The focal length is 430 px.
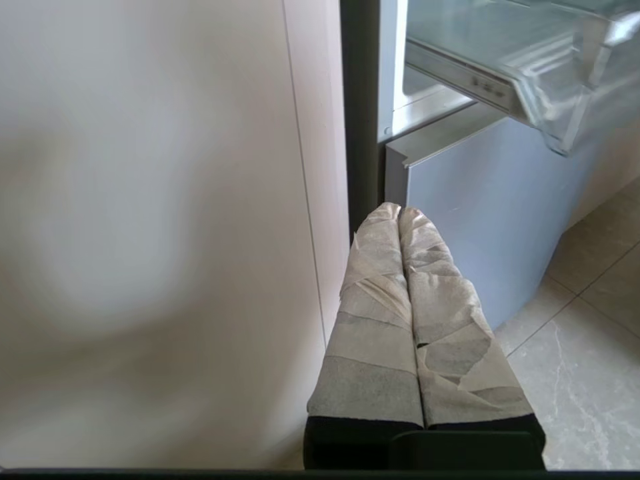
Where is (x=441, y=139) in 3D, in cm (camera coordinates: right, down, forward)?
(16.4, -13.6, 57.7)

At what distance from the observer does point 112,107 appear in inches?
14.99

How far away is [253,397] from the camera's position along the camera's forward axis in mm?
796

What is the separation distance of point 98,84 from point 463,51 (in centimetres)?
38.8

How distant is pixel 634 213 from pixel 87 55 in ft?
5.882

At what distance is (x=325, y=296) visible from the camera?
74.9 centimetres

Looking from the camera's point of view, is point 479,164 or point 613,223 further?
point 613,223

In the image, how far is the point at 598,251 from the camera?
141.9 centimetres

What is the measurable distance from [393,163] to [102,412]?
497 mm

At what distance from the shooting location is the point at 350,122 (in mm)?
575

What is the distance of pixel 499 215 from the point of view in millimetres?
781

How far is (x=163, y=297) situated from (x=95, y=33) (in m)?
0.292

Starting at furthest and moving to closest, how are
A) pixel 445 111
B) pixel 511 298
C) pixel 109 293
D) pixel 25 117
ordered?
pixel 511 298 → pixel 445 111 → pixel 109 293 → pixel 25 117

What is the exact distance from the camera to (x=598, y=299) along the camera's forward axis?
1285 mm

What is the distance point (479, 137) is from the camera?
59.6cm

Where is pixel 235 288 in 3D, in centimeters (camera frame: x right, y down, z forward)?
(-11.3, 6.5, 59.8)

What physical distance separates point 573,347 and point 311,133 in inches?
42.51

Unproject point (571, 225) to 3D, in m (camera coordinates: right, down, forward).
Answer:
(0.836, -0.049, 1.379)

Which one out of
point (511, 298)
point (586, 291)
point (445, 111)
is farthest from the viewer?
point (586, 291)

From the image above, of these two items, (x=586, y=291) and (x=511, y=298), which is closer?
(x=511, y=298)

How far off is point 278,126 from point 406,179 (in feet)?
0.575

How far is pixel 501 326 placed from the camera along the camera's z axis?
1249 mm

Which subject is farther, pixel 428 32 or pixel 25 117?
pixel 428 32
